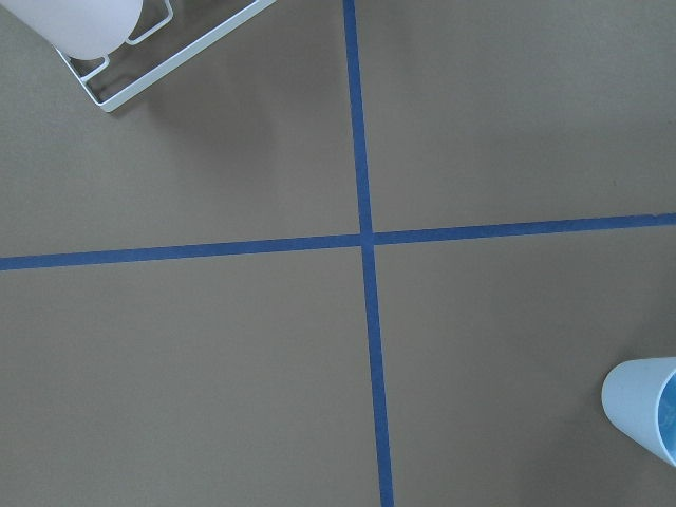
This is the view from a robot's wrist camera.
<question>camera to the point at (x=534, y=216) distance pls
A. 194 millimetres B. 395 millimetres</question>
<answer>B. 395 millimetres</answer>
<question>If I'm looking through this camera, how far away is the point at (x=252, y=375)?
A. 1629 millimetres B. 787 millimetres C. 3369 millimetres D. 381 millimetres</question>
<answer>D. 381 millimetres</answer>
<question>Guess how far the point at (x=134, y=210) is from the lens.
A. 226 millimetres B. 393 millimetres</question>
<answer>B. 393 millimetres</answer>
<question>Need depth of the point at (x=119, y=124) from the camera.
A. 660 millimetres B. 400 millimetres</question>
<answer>B. 400 millimetres</answer>
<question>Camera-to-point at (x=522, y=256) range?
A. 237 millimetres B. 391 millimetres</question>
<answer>B. 391 millimetres</answer>
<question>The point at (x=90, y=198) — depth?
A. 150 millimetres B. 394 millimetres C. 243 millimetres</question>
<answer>B. 394 millimetres</answer>
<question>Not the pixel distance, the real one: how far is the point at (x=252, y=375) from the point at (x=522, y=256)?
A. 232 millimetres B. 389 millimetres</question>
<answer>A. 232 millimetres</answer>
